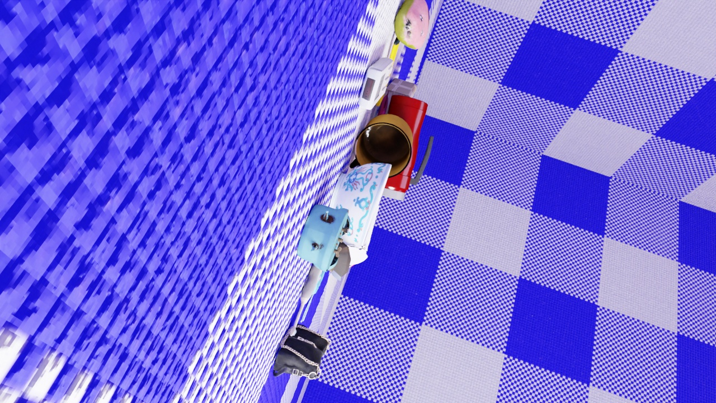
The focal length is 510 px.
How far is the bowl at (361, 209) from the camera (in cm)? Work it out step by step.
Edges: (373, 163), (349, 246)
Actual span parallel to the image plane: about 14.6 cm
Span in the image = sqrt((373 - 349)^2 + (246 - 163)^2) = 86 px
Depth = focal length * actual span / span in the image = 510 * 14.6 / 86 = 86.6 cm
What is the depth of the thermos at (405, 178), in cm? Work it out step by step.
Edges: (405, 95), (402, 200)
Actual span parallel to the image plane: about 21.1 cm
Span in the image = sqrt((405 - 402)^2 + (200 - 95)^2) = 105 px
Depth = focal length * actual span / span in the image = 510 * 21.1 / 105 = 102.5 cm
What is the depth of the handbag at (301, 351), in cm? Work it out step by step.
Edges: (298, 324), (281, 374)
Actual span parallel to the image plane: about 8.9 cm
Span in the image = sqrt((298 - 281)^2 + (374 - 324)^2) = 53 px
Depth = focal length * actual span / span in the image = 510 * 8.9 / 53 = 85.6 cm
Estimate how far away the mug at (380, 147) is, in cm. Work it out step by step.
Edges: (390, 113), (390, 177)
Actual span parallel to the image plane: about 11.7 cm
Span in the image = 177 - 113 = 64 px
Depth = focal length * actual span / span in the image = 510 * 11.7 / 64 = 93.2 cm
